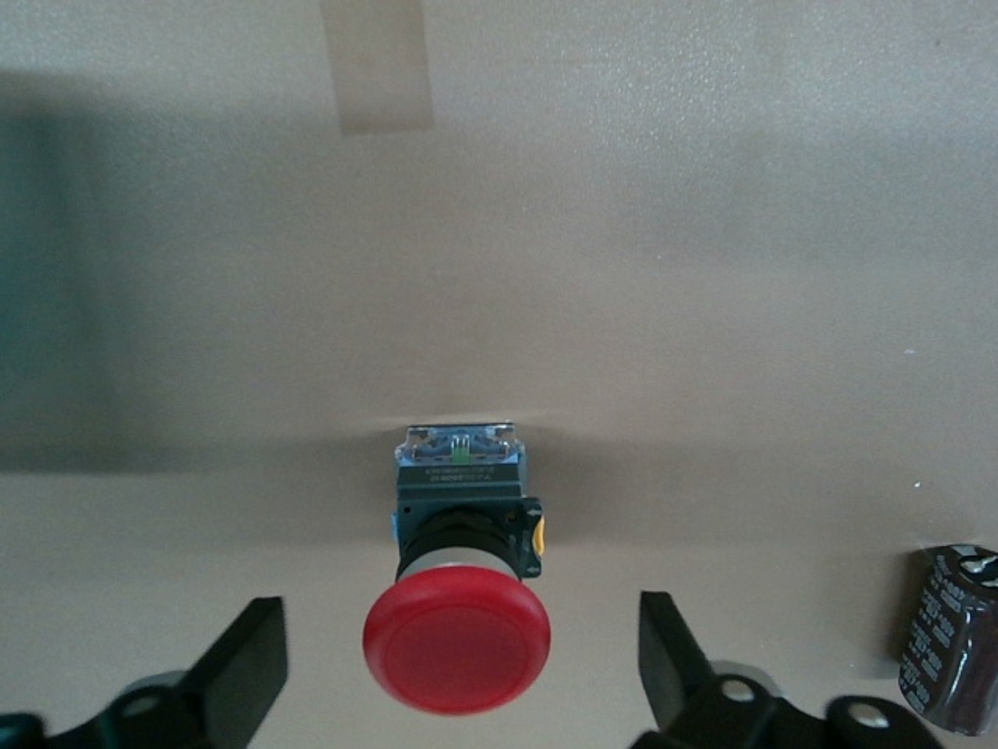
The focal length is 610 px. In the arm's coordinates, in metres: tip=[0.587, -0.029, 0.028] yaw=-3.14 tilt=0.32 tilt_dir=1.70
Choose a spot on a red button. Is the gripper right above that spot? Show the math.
Red button: pixel (456, 635)
Where the gripper would land: (465, 609)
Error right in the image ≈ -0.001 m
Error up in the image ≈ 0.020 m (measured parallel to the ground, though from here the point appears below the landing spot)
Image right, in the arm's axes = (cos(yaw), sin(yaw)) = (cos(-3.14), sin(-3.14)) = (-1.000, -0.002)
Image up, in the arm's axes = (-sin(yaw), cos(yaw)) = (0.002, -1.000)
Move = error right · image right + error up · image up = -0.001 · (-1.000, -0.002) + 0.020 · (0.002, -1.000) = (0.001, -0.020) m
Goal = tip + move = (0.587, -0.029) + (0.001, -0.020) = (0.588, -0.049) m
Distance to move = √(0.001² + (-0.020)²) = 0.02002 m
Lined up (within 0.02 m)? 0.02002 ≥ 0.02, so no
